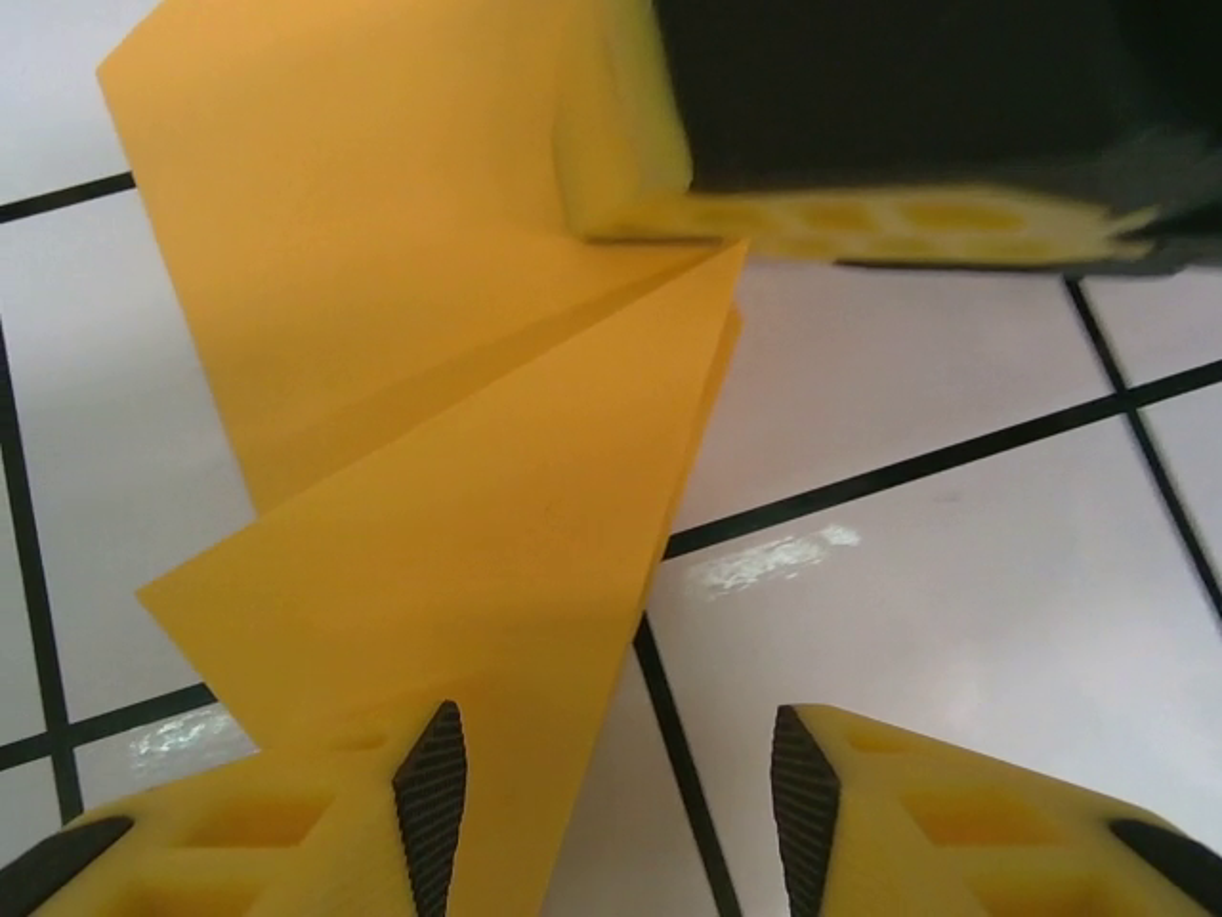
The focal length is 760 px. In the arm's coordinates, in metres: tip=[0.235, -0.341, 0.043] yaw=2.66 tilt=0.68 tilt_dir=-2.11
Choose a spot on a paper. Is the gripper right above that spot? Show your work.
Paper: at (421, 383)
Going straight down, the gripper lands at: (608, 710)
Offset right in the image ~ -0.035 m
Offset up in the image ~ 0.058 m
Image right, in the arm's axes = (cos(yaw), sin(yaw)) = (cos(2.66), sin(2.66)) = (-0.886, 0.463)
Image up, in the arm's axes = (-sin(yaw), cos(yaw)) = (-0.463, -0.886)
Move = offset right * image right + offset up * image up = -0.035 * (-0.886, 0.463) + 0.058 * (-0.463, -0.886) = (0.004, -0.068) m
Goal = tip + move = (0.235, -0.341) + (0.004, -0.068) = (0.239, -0.409) m
Distance to move = sqrt(0.004**2 + (-0.068)**2) = 0.068 m
Lined up (within 0.02 m)? 0.068 >= 0.02, so no
